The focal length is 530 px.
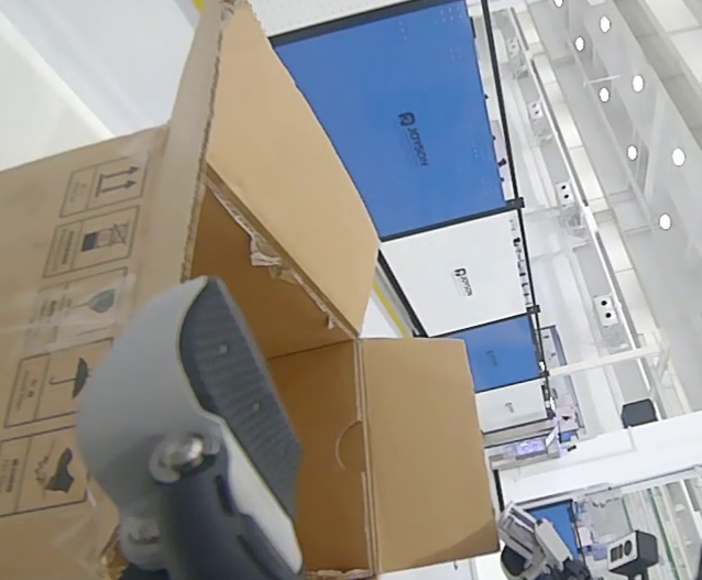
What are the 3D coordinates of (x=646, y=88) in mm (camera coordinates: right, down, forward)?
(3889, -2748, 6345)

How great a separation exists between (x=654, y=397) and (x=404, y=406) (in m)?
6.754

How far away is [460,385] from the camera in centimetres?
52.5

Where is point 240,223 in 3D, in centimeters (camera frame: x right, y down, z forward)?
(-7.5, -4.7, 40.2)

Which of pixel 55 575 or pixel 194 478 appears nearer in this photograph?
pixel 194 478

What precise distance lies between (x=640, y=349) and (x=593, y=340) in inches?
24.11

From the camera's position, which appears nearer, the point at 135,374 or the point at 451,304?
the point at 135,374

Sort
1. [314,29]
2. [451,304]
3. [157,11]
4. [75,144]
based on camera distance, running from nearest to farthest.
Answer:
1. [75,144]
2. [157,11]
3. [314,29]
4. [451,304]

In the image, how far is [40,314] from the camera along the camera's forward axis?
0.909ft

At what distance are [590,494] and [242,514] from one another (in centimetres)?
668.5

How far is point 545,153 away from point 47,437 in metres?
7.763

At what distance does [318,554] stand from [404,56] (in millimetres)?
2453

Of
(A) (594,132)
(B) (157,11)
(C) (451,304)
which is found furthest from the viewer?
(A) (594,132)

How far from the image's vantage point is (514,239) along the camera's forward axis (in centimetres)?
343.3

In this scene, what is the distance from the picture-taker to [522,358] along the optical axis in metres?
4.667

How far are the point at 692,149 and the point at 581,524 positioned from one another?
480.9 centimetres

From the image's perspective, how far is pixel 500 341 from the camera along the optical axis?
175.82 inches

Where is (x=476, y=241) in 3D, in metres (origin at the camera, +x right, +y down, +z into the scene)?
(0.841, -0.329, 3.482)

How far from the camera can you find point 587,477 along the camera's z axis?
563.0cm

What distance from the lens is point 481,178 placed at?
3.054m

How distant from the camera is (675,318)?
5988mm

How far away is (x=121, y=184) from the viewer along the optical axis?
0.314m

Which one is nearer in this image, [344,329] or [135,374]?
[135,374]
